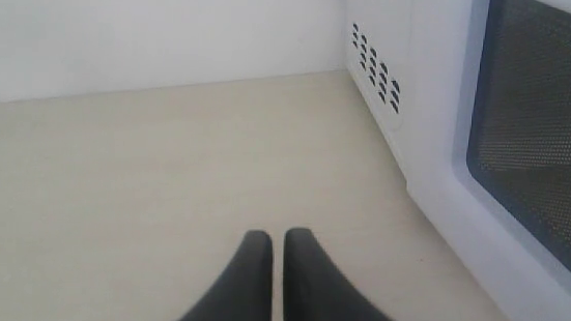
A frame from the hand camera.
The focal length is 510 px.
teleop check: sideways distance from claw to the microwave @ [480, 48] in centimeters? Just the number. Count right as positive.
11.9
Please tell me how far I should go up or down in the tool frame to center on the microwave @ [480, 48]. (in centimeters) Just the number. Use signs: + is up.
2.0
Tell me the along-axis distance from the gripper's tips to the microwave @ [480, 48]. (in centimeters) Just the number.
20.9
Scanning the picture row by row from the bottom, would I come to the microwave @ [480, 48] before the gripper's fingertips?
no
